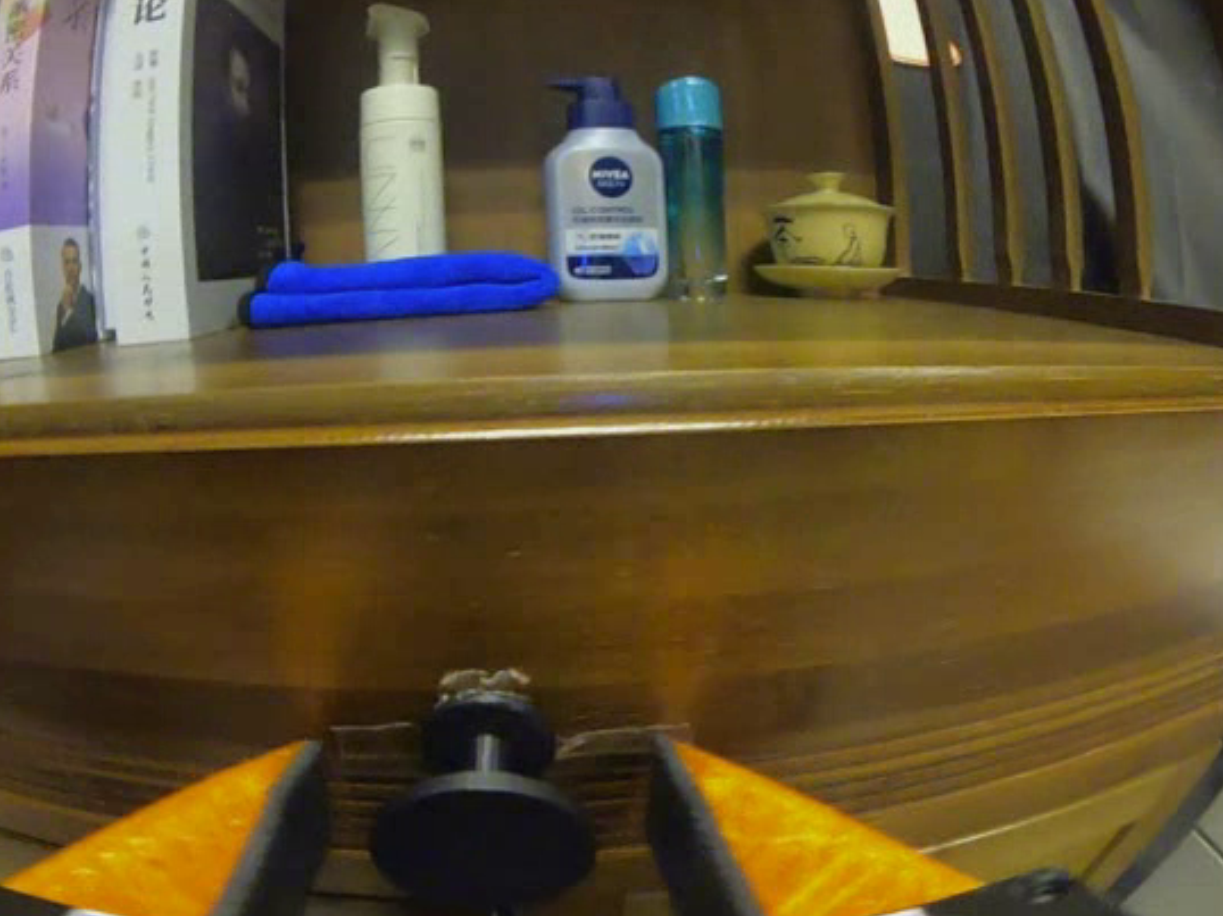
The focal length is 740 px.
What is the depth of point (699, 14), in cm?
40.9
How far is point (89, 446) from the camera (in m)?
0.139
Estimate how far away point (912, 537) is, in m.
0.136
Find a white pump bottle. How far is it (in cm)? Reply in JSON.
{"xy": [401, 144], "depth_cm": 34.4}
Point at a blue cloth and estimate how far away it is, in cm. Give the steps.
Pixel: (471, 280)
Edges: (252, 296), (556, 275)
Apparent size = √((556 - 252)² + (296 - 275)²) = 305 px
True size ≈ 13.5 cm
Distance = focal length · true size / apparent size = 740 · 13.5 / 305 = 32.8 cm
